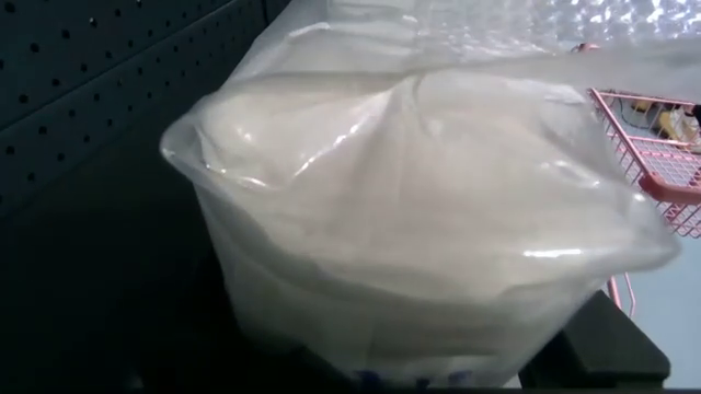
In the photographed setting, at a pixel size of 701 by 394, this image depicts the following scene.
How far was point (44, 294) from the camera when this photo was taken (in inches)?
8.81

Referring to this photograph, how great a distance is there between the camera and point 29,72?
0.863 feet

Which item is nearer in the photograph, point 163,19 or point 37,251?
point 37,251

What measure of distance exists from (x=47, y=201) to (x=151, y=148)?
9.0 cm

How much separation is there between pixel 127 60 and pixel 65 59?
5.5 centimetres

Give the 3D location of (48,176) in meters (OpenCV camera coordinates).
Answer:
(-0.239, -0.021, 0.284)

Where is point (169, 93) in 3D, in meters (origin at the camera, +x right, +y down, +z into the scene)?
(-0.191, -0.116, 0.380)

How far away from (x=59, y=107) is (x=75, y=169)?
0.050 m

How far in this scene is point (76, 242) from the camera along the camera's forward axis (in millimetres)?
253

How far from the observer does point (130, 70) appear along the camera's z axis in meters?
0.337

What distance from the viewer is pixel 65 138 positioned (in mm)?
293

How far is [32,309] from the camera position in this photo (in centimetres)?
21.7

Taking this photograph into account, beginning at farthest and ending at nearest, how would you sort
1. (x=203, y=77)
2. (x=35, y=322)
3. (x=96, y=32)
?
(x=203, y=77) > (x=96, y=32) > (x=35, y=322)

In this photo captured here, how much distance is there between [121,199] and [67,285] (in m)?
0.079

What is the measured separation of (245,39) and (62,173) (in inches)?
11.19

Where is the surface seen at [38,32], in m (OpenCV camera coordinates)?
(-0.230, -0.126, 0.265)

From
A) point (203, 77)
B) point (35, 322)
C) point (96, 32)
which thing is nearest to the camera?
point (35, 322)

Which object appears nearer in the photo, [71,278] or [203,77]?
[71,278]

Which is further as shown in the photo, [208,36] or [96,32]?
[208,36]

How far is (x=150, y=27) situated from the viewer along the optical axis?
0.348m

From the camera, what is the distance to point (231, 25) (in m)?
0.454

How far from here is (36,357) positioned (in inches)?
7.83

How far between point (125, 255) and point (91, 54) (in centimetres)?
18.1
